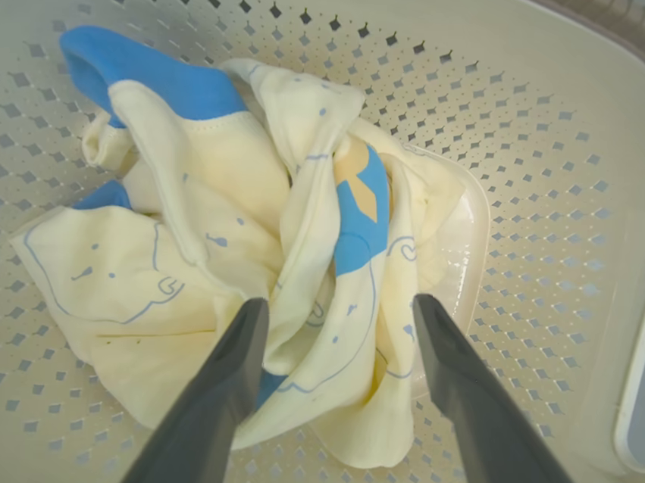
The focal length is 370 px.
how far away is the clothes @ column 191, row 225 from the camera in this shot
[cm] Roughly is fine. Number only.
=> 13
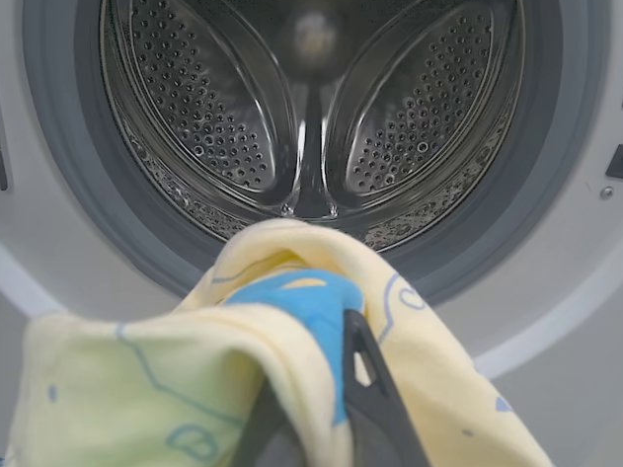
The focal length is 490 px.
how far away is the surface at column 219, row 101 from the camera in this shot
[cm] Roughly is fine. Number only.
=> 52
